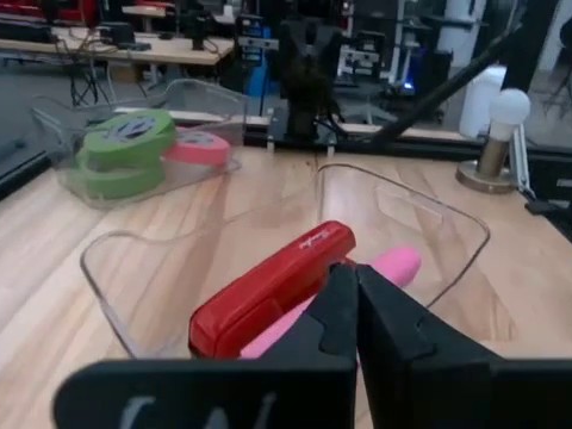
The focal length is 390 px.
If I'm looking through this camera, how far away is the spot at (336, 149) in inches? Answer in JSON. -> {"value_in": 27.5}
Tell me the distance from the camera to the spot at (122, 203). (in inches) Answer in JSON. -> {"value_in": 19.9}
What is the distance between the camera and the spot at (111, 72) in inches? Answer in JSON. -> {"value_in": 82.5}
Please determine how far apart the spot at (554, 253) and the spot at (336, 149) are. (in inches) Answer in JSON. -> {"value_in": 15.2}
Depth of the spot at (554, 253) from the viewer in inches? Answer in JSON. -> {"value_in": 17.5}
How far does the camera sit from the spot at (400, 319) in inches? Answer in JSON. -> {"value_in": 2.8}
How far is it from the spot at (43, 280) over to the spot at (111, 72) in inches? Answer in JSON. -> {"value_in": 79.3}
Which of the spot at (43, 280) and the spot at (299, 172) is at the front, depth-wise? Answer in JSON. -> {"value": "spot at (43, 280)"}
